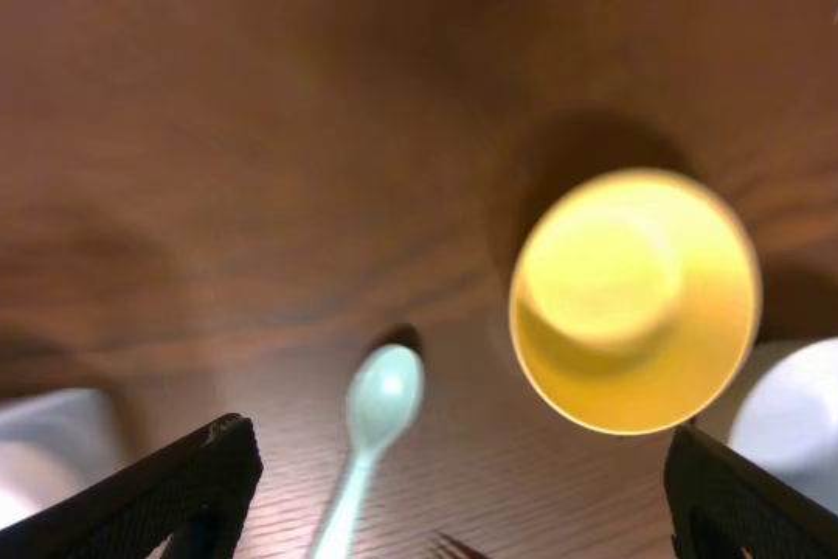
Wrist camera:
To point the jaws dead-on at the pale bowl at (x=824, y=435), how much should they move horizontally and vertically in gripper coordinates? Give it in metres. Right 0.219 m, then down 0.137 m
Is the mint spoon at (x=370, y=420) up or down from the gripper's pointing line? Down
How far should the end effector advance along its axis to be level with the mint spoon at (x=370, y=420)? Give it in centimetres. About 13.1 cm
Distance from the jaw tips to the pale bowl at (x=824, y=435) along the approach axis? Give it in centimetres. About 16.0 cm
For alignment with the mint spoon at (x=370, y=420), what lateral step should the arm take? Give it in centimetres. Left 4.4 cm
